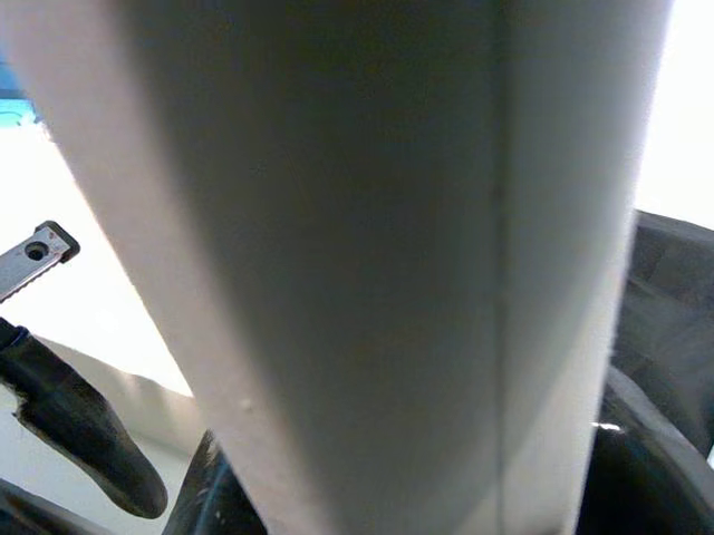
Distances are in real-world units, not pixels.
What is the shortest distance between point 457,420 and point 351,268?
0.076 ft

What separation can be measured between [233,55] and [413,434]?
44mm

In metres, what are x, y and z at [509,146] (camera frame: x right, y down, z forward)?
(0.015, -0.012, 0.046)

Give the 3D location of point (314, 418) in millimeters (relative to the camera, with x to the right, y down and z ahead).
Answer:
(-5, 18, 52)

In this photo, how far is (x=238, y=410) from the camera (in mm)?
57

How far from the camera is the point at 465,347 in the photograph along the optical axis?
4.9 centimetres

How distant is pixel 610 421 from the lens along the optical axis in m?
0.065

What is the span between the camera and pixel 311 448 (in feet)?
0.177

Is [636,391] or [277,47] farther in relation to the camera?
[636,391]

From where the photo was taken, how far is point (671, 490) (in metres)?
0.058

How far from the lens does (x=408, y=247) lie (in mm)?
44

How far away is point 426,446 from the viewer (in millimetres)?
54

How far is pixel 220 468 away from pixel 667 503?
60 millimetres

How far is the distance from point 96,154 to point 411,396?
0.045 metres

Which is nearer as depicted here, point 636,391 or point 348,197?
point 348,197

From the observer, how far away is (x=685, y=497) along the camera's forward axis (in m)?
0.057

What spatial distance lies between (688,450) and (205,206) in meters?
0.070

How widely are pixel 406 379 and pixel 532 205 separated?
0.91 inches

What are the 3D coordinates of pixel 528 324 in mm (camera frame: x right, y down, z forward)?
(20, 7, 53)

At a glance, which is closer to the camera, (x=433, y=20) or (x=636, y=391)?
(x=433, y=20)

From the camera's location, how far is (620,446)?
6.3 centimetres
